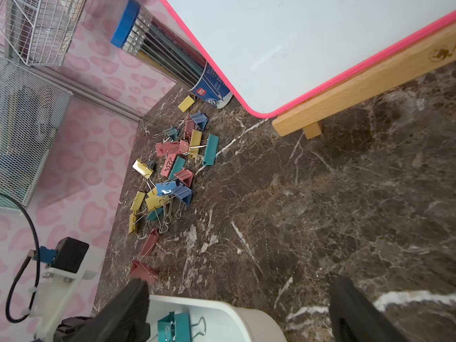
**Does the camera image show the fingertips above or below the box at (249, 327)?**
Above

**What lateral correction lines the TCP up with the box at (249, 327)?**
Right 1.2 centimeters

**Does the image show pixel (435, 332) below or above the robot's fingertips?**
Below

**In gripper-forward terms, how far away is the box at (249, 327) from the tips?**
4.9 centimeters

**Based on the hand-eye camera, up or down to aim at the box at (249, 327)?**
Down

